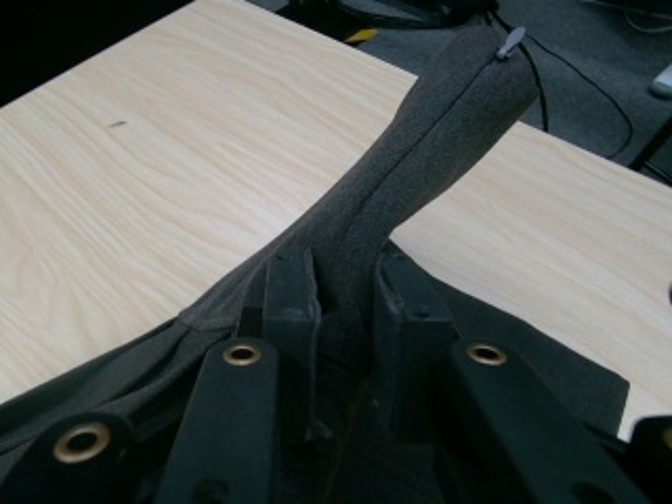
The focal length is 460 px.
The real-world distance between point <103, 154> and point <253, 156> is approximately 5.1 in.
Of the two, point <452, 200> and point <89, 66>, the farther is point <89, 66>.
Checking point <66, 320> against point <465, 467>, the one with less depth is point <465, 467>.
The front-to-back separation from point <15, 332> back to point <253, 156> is 3.6 in.
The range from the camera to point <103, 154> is 14.6 in.
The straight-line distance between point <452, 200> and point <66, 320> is 11.1 in.
